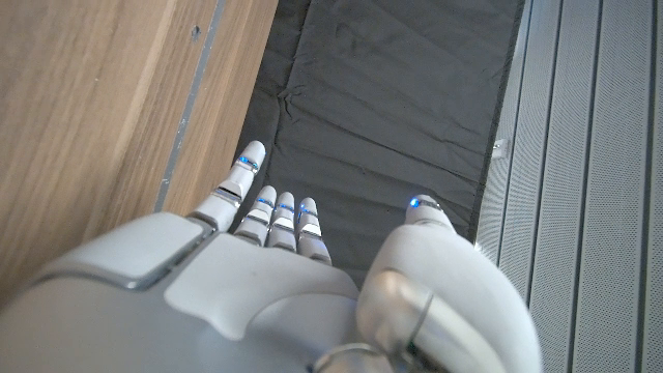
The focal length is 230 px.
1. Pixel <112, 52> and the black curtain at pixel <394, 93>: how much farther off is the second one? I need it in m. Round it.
0.63
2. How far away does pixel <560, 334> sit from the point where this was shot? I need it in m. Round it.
1.09
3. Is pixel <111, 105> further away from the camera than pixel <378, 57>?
No
